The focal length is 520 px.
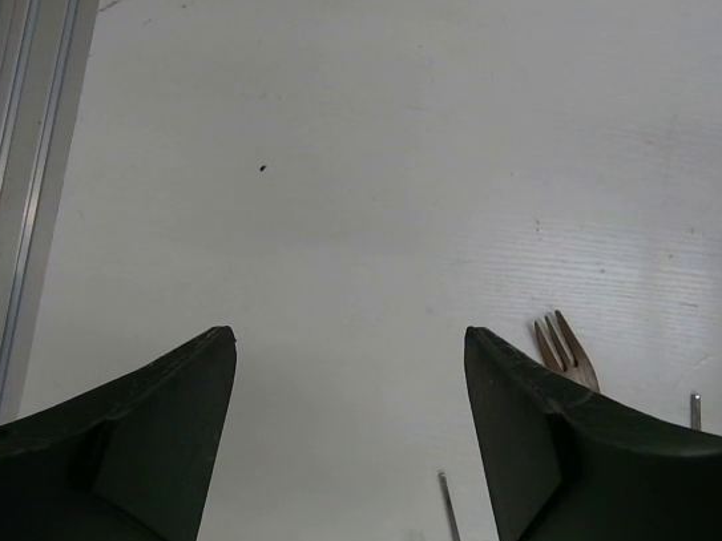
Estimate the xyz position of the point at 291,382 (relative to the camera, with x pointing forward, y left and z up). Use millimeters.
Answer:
(314, 42, -68)

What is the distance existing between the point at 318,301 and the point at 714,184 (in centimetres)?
24.6

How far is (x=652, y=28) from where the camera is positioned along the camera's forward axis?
1.043 feet

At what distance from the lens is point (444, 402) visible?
304 mm

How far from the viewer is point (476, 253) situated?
313 mm

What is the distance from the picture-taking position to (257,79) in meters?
0.339

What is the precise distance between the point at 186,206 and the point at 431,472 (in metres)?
0.223

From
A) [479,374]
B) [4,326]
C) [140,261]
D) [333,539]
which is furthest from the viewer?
[4,326]

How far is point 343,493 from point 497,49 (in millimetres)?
287

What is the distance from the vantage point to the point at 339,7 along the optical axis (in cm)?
33.9

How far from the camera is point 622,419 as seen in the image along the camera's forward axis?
0.080 meters

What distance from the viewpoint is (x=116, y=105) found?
1.137 ft

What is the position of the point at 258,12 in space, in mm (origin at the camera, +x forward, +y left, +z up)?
(344, 67, 169)

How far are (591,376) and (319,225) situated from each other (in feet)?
0.603

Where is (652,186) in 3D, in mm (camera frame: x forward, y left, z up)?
(307, -174, 50)

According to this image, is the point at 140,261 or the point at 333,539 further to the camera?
the point at 140,261

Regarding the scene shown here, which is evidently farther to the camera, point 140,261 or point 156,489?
point 140,261

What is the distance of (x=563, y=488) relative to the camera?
0.074 metres

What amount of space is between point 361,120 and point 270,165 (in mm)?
64

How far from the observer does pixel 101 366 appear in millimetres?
327

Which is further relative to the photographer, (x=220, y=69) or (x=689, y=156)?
(x=220, y=69)

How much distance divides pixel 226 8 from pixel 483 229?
223mm

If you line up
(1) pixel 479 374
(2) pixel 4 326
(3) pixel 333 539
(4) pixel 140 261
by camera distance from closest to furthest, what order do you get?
(1) pixel 479 374 < (3) pixel 333 539 < (4) pixel 140 261 < (2) pixel 4 326
